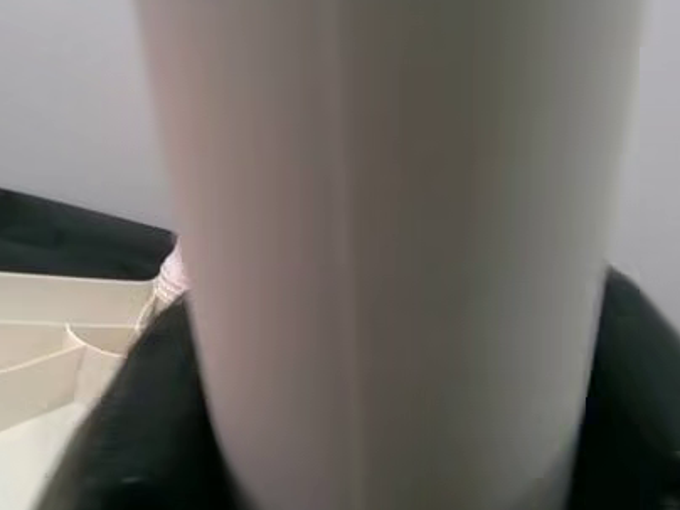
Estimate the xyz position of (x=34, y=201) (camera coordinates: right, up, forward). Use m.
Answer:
(-0.213, 0.037, 0.463)

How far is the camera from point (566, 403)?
0.062m

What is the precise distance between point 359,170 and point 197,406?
0.026 metres

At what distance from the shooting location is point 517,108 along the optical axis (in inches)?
2.19

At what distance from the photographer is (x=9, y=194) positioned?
1.508 ft

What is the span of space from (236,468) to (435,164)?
0.107 feet

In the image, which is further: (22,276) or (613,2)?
(22,276)

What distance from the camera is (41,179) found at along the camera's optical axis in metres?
0.448

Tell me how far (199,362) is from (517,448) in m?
0.030

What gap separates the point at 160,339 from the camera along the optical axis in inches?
2.68

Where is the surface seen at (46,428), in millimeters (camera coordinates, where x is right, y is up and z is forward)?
(-133, -79, 305)

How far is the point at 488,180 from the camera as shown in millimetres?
58

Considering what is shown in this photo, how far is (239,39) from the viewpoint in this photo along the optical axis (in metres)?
0.054

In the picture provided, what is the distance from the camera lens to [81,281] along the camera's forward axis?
39.8 cm

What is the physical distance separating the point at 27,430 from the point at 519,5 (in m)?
0.308

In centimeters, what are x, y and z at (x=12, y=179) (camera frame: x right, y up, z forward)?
(-22.2, 5.1, 44.8)

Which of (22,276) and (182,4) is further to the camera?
(22,276)

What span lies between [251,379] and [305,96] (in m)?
0.024

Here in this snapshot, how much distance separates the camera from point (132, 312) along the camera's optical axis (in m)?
0.409
